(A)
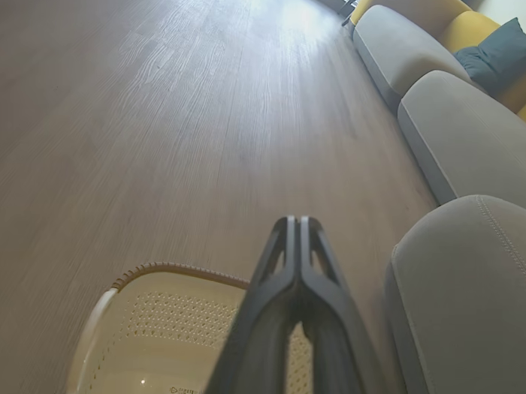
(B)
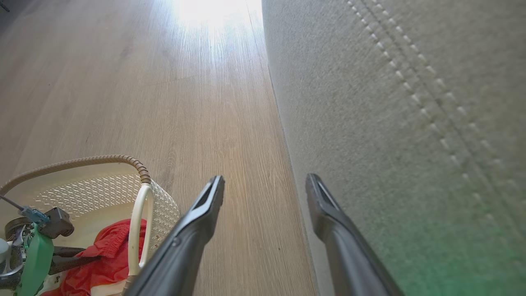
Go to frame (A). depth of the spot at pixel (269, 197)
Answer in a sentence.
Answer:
The spot at pixel (269, 197) has a depth from the camera of 35.3 inches.
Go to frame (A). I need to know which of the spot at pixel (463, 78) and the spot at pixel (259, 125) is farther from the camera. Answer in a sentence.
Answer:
Seen from the camera, of the spot at pixel (463, 78) and the spot at pixel (259, 125) the further one is the spot at pixel (463, 78).
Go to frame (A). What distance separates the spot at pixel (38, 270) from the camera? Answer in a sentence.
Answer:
The depth at the spot at pixel (38, 270) is 22.0 inches.
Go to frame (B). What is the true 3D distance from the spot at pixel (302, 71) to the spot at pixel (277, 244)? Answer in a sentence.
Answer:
In the real scene, the spot at pixel (302, 71) and the spot at pixel (277, 244) are separated by 11.1 inches, point to point.
